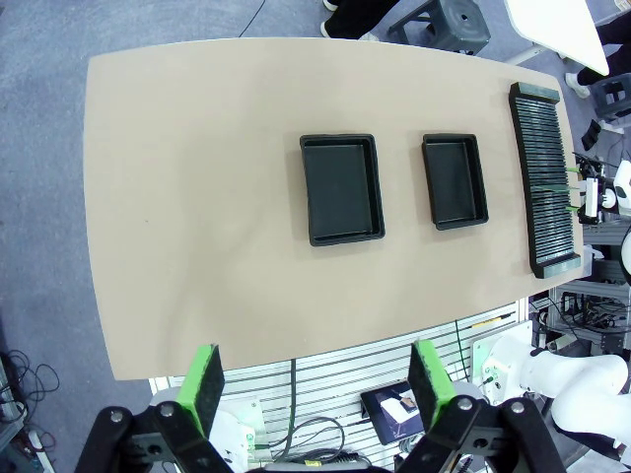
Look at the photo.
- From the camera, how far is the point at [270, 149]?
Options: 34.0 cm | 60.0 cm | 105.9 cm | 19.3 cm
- 60.0 cm
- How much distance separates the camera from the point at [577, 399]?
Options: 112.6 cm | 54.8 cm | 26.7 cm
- 54.8 cm
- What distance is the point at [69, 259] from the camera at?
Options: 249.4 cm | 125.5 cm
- 125.5 cm
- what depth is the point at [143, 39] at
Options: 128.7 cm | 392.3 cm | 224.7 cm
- 128.7 cm
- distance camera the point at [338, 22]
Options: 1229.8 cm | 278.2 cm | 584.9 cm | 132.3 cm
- 132.3 cm
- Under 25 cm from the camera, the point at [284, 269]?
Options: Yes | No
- No
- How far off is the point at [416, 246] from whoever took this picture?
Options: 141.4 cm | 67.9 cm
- 67.9 cm
